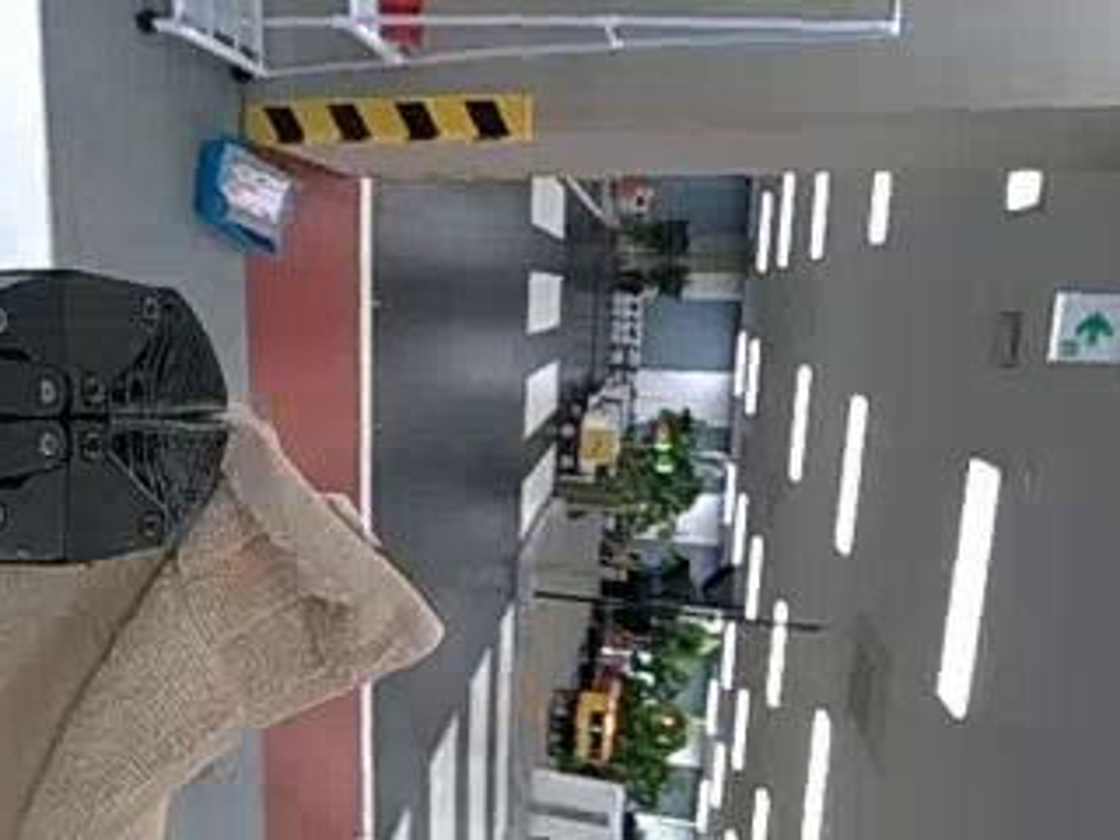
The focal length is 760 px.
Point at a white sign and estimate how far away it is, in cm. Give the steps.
Position in the image: (1093, 316)
Opposite edges: (1091, 361), (1096, 295)
Size in the image = sqrt((1096 - 1091)**2 + (361 - 295)**2) = 66 px
True size ~ 21.6 cm
Depth = focal length * true size / size in the image = 760 * 21.6 / 66 = 248.7 cm
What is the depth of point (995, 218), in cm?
363.1
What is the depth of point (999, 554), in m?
3.362
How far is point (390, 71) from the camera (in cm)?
193.7
